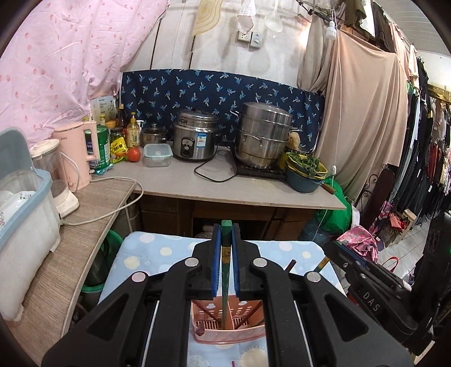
Looking from the camera, where would a wedge on the rice cooker stop it from drifting sideways into the stacked steel steamer, right or left? Answer: right
In the camera's view, which way would the rice cooker need to slide to line up with the stacked steel steamer: left or right? Answer: right
